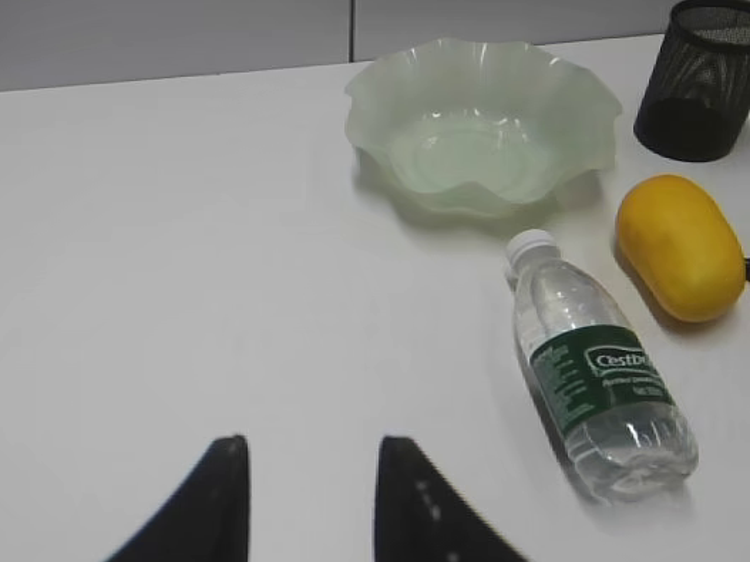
[request] What is the depth value of the bottle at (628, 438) in millimetres?
[reply] 351 mm
[request] Right or left: which way to slide the gripper toward the bottle?
[reply] right
[request] How far apart sideways are the gripper tips and the cap, and in what direction in millimetres?
[reply] 152 mm right
[request] how far ahead of the gripper tips is the cap along its axis
[millimetres]
[reply] 347 mm
